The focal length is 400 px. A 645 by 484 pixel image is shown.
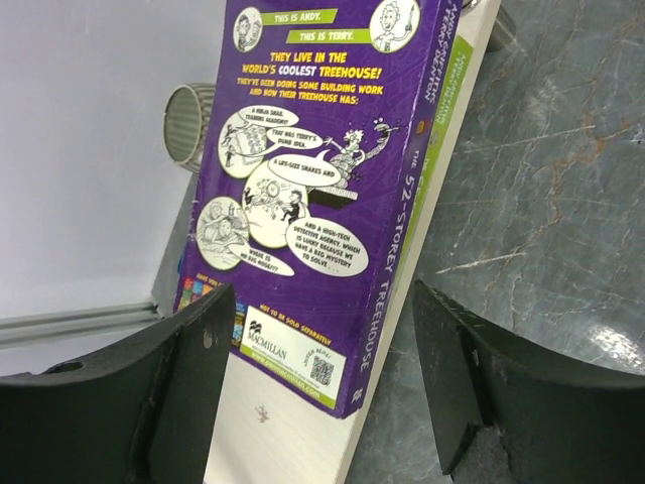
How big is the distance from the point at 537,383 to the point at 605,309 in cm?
22.6

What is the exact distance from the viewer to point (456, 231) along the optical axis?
30.3cm

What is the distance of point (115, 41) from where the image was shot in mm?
429

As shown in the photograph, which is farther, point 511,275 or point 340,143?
point 511,275

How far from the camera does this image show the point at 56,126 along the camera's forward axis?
1.447 ft

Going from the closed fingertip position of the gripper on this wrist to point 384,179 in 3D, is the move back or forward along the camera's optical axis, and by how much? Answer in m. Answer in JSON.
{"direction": "forward", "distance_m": 0.022}

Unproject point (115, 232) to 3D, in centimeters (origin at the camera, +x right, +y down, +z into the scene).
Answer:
(-30.5, -1.6, 56.3)

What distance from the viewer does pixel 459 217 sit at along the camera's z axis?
0.301 meters

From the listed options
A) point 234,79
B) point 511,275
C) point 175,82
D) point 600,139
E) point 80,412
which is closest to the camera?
point 80,412

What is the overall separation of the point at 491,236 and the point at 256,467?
29.1 centimetres

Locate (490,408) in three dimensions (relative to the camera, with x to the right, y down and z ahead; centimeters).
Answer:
(3.3, 3.3, 7.9)

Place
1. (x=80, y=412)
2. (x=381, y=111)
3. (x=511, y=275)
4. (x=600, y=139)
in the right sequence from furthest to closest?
1. (x=511, y=275)
2. (x=600, y=139)
3. (x=381, y=111)
4. (x=80, y=412)

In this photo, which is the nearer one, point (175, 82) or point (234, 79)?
point (234, 79)

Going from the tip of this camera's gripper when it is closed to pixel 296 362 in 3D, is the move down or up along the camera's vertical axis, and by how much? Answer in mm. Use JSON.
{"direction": "down", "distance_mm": 42}

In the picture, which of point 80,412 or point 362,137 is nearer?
point 80,412

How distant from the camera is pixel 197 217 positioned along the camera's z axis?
0.797ft

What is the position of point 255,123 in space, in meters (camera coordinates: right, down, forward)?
(-0.039, -0.065, 0.213)

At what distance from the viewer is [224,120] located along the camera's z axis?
0.742 feet

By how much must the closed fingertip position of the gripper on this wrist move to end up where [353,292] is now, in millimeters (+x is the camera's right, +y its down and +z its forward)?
(13, 4, 33)

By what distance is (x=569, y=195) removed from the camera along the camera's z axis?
0.252 m

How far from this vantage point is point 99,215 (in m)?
0.533

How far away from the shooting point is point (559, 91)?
0.838 ft

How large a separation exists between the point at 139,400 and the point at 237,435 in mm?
349

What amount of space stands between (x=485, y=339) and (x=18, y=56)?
0.498 meters

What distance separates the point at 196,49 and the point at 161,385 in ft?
1.636

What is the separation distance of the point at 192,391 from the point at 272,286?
107 mm

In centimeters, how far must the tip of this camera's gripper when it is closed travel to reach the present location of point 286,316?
6.1
